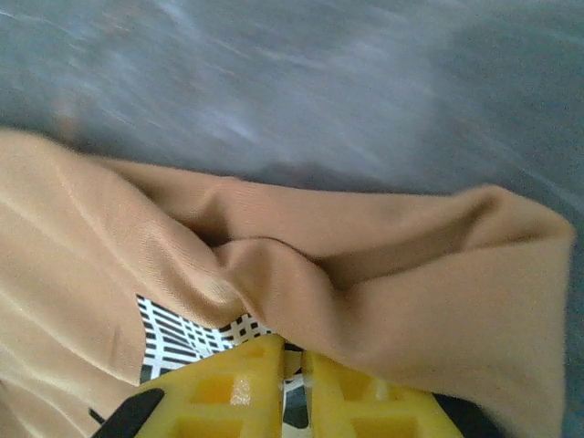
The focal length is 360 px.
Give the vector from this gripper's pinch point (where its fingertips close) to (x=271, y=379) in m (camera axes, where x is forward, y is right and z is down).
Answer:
(-0.025, -0.005, -0.004)

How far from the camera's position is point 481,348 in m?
0.067

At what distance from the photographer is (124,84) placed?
0.099m

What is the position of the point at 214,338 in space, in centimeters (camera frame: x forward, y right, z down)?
(9.9, -2.3, 3.4)

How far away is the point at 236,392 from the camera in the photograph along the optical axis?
65 mm

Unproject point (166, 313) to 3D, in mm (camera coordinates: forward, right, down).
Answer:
(107, -39, 29)

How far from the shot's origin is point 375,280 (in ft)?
0.250

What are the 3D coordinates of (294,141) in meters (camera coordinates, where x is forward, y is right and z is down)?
(0.080, 0.000, -0.017)

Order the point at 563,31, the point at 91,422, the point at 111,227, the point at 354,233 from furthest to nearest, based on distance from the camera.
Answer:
the point at 91,422 → the point at 111,227 → the point at 354,233 → the point at 563,31

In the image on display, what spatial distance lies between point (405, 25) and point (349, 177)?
30 mm

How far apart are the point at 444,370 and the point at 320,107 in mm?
58

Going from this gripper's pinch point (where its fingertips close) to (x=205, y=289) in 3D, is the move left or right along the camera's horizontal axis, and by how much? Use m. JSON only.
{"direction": "left", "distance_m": 0.024}

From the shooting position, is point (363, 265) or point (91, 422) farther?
point (91, 422)

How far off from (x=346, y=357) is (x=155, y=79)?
83mm

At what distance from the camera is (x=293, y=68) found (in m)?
0.075

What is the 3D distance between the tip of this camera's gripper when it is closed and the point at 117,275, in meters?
0.065

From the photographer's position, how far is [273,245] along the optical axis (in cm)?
8.1

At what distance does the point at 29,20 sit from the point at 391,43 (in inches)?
4.44

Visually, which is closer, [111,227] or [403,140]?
[403,140]

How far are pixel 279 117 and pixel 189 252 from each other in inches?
1.61

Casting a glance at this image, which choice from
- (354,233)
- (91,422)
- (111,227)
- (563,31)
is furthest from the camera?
(91,422)

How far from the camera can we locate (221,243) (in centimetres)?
9.4

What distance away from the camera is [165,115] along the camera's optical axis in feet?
0.313

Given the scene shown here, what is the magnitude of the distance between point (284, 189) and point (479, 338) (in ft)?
0.164

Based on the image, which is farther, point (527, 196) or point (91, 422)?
point (91, 422)

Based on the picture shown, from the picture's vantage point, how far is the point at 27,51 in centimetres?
11.4

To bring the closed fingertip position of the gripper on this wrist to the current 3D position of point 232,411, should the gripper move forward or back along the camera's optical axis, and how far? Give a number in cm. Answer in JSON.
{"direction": "back", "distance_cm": 3.6}
